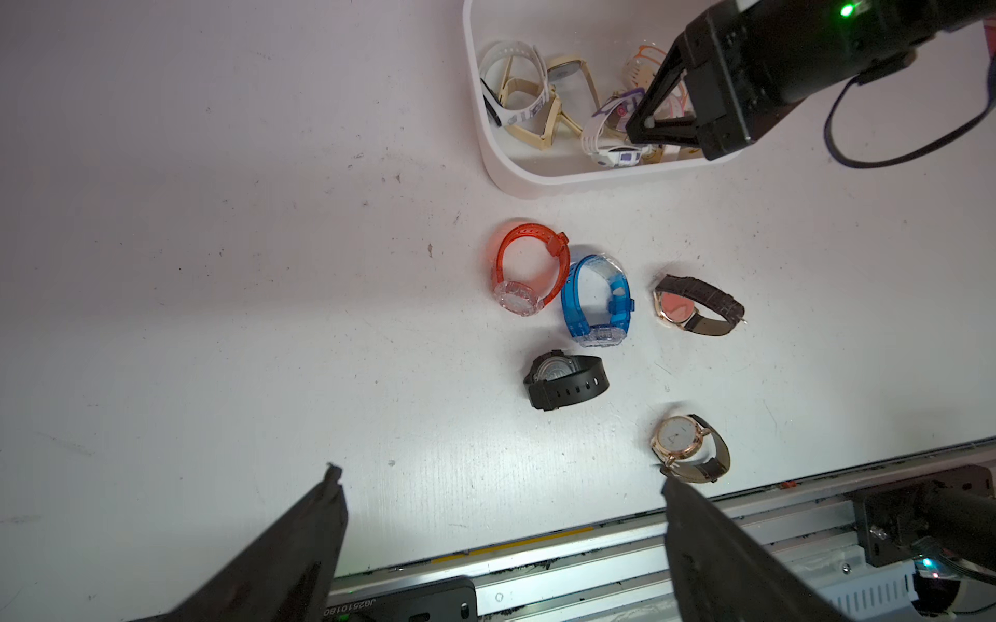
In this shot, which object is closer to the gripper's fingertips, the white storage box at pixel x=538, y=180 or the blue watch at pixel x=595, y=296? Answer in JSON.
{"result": "white storage box"}

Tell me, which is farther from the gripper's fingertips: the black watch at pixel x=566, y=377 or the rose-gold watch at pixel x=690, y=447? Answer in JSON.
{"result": "rose-gold watch"}

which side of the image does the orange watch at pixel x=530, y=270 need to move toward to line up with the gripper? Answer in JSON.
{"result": "left"}

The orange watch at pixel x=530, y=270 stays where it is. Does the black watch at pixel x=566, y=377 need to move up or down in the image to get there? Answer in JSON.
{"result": "up"}

